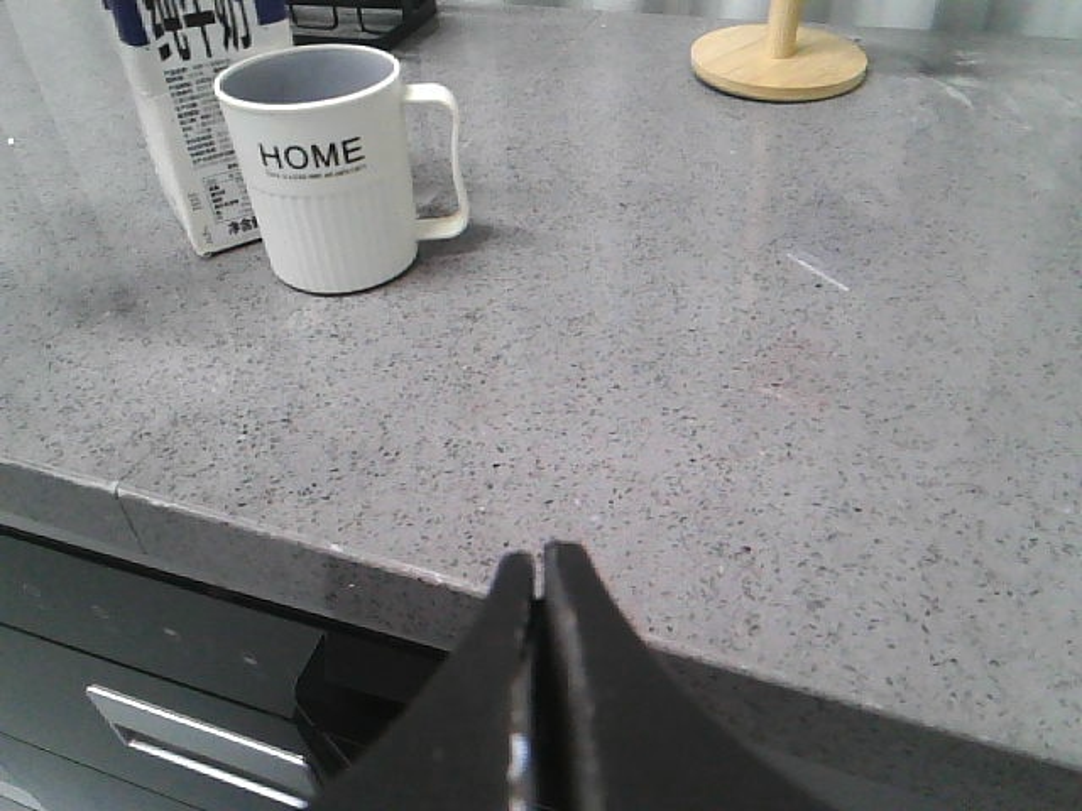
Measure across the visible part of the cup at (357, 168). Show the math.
True size ≈ 11.4 cm
Edge pixels: (318, 46), (393, 277)
Size in the image = √((393 − 318)² + (277 − 46)²) = 243 px
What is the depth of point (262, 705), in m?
0.451
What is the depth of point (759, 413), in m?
0.332
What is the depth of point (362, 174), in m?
0.373
